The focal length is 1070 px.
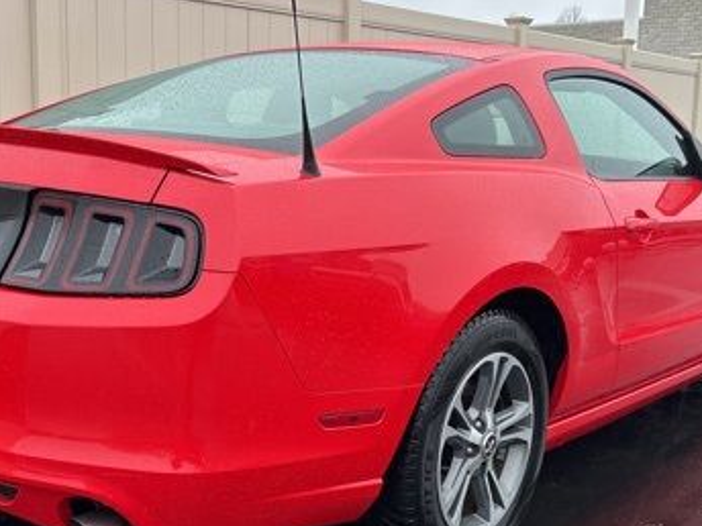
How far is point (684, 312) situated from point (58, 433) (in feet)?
9.02

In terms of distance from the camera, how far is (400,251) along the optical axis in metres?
2.77

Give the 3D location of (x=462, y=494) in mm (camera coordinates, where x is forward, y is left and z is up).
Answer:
(3168, -330, -688)

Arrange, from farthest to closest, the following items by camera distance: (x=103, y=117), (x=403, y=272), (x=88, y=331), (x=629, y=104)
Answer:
(x=629, y=104) > (x=103, y=117) > (x=403, y=272) > (x=88, y=331)

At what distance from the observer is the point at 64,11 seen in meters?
6.02

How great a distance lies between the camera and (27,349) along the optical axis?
2.34m

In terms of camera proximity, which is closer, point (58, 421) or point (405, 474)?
point (58, 421)

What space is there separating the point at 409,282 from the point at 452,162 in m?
0.49

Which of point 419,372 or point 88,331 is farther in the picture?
point 419,372

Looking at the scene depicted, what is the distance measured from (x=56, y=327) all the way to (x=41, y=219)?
1.00 ft

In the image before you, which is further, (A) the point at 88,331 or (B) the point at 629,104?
(B) the point at 629,104

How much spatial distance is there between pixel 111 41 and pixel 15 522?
3.60 metres

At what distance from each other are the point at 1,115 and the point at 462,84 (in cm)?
334

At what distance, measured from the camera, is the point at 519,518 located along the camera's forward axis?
341cm

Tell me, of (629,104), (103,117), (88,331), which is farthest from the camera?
(629,104)

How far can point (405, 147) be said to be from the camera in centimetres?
299

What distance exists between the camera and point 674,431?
487 cm

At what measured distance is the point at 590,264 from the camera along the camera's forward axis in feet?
11.6

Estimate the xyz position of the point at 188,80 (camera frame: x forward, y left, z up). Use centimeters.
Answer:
(363, 55, 62)

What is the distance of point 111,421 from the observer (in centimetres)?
234

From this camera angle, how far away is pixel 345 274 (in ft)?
8.59

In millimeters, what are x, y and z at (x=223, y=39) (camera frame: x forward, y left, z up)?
(7021, 838, 1463)

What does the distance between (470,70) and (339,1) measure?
481 centimetres
